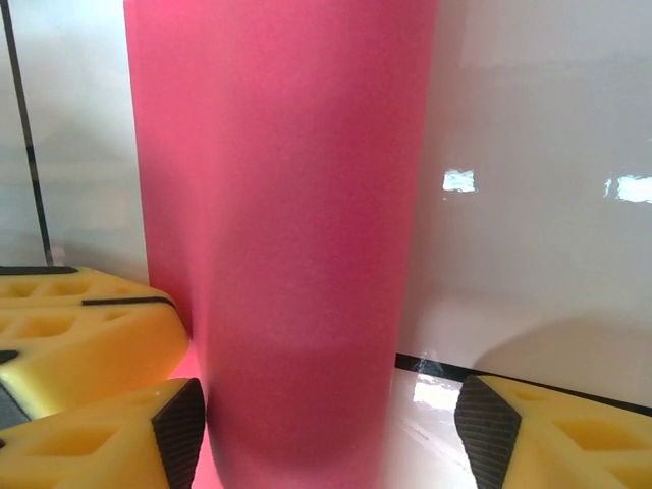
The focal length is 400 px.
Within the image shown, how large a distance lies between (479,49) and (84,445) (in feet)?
0.334

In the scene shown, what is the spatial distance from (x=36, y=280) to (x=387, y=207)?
10.2 cm

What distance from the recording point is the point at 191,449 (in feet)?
0.287

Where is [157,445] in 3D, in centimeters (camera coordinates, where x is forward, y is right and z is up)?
(7.2, -3.0, -3.5)

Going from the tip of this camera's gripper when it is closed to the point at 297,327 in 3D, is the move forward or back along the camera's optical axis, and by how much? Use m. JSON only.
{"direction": "back", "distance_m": 0.017}

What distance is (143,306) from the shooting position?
0.344 ft

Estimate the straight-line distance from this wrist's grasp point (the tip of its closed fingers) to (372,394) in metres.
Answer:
0.011

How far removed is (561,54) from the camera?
7.0 cm

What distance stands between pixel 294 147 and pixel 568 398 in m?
0.068

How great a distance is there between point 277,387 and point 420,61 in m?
0.066

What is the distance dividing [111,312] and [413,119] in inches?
3.32

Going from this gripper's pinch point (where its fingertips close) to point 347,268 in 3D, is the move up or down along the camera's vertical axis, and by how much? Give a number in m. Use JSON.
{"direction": "up", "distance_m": 0.031}

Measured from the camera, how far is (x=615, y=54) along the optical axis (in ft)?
0.219

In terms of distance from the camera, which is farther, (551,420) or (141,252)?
(141,252)

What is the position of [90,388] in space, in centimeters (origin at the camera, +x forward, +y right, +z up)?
(8.8, -5.2, -3.1)

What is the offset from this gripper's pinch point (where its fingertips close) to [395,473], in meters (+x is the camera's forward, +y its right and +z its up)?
(0.012, 0.016, -0.024)

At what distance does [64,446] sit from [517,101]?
101 mm

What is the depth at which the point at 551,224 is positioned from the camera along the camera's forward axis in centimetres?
7.7

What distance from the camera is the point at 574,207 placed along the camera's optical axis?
0.075m

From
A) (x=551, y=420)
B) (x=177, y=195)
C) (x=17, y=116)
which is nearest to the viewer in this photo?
(x=551, y=420)

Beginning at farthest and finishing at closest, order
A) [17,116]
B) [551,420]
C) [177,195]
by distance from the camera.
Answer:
1. [17,116]
2. [177,195]
3. [551,420]

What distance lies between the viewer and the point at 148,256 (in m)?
0.121

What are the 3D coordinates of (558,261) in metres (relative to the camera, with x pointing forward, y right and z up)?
(0.078, 0.045, -0.002)

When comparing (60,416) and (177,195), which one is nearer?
(60,416)

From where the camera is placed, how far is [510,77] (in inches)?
2.90

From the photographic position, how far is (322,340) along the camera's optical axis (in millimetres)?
77

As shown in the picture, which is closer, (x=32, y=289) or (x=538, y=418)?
(x=538, y=418)
